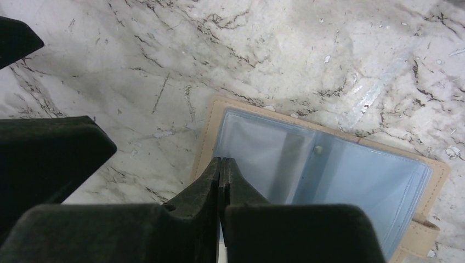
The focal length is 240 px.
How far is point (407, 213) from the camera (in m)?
0.156
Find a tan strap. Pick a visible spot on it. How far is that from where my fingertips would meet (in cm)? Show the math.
Where the fingertips would meet: pixel (223, 162), depth ≈ 14.9 cm
Tan strap: pixel (417, 243), depth ≈ 15.9 cm
Forward = object depth − fingertip depth = 15.9 − 14.9 = 1.0 cm
Right of the fingertips ≈ 13.1 cm
Down from the fingertips ≈ 5.7 cm
Total distance = √(forward² + right² + down²) = √(1.0² + 13.1² + 5.7²) = 14.3 cm
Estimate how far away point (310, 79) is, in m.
0.155
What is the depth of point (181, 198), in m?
0.084
